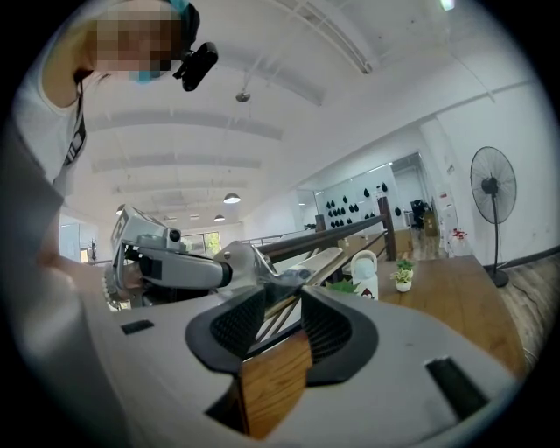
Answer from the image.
distance between the surface at 196,108 and the surface at 353,201: 4.79 m
estimated depth of the surface at 196,108: 1.86 m
viewer distance to the surface at 273,162: 3.95 m
direct distance the surface at 283,162–the surface at 273,162: 0.53 m
estimated depth of the surface at 353,201: 3.88 m
